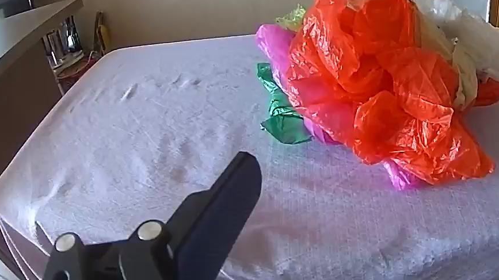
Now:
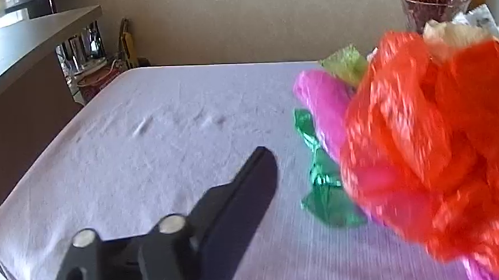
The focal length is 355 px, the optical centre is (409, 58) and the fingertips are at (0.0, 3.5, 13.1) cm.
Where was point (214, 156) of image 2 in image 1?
[192, 108]
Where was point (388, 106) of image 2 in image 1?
[314, 31]
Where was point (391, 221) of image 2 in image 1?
[323, 124]
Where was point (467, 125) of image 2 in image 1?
[375, 50]
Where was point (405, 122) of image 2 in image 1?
[325, 40]
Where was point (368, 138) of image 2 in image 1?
[303, 58]
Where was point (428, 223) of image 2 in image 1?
[352, 127]
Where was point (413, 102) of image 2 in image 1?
[330, 26]
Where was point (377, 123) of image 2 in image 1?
[309, 46]
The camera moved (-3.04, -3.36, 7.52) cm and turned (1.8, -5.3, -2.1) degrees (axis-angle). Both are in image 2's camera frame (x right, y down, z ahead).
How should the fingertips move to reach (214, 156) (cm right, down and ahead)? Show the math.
Match in image 1: (192, 108)
Lens distortion: too large to triangulate
Depth by eye: about 29.3 cm
Right of the camera: about -18.7 cm
Down from the camera: about 9.5 cm
Offset = (right, down, depth) - fingertips = (-18.7, 9.5, 29.3) - (0.0, 3.5, 13.1) = (-18.7, 6.0, 16.2) cm
If I closed now, would that point be between the fingertips? no
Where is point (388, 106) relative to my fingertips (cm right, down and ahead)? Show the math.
Match in image 1: (314, 31)
Lens distortion: small
Corrected for the turn = (314, 31) rotated by (-1.8, 5.3, 2.1) degrees = (349, 40)
Shift in y = 40 - 106 = -66 px
Pixels from centre = 40 - 58 = -18 px
Depth = (focal length * move down - pixels from centre * move ahead) / shift = (355 * (-3.36) - (-18) * 7.52) / (-66) = (-1192.8 - (-135.36)) / (-66) = -1057.44 / (-66) = 16.0 cm
Right of the camera = (x - centre x) * depth / focal length = (388 - 409) * 16.0 / 355 = -0.9 cm
Down from the camera = (y - centre y) * depth / focal length = (106 - 58) * 16.0 / 355 = 2.2 cm
Offset = (right, down, depth) - fingertips = (-0.9, 2.2, 16.0) - (0.0, 3.5, 13.1) = (-0.9, -1.3, 2.9) cm
If I closed now, would that point be between the fingertips? no
